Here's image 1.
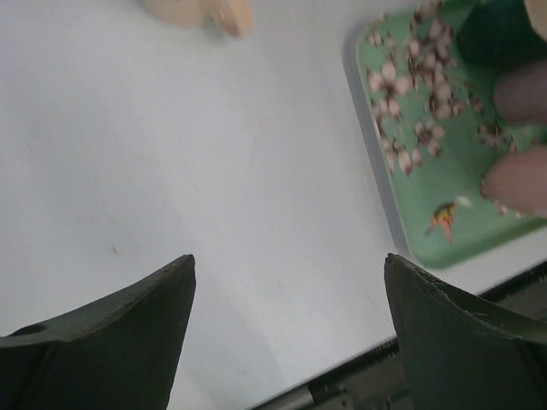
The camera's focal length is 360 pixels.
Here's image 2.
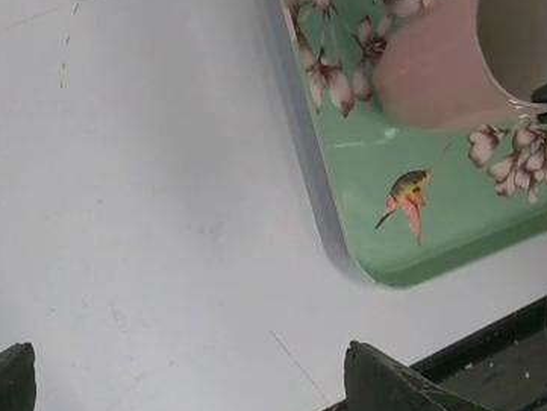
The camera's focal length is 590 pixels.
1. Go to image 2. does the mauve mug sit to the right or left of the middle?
right
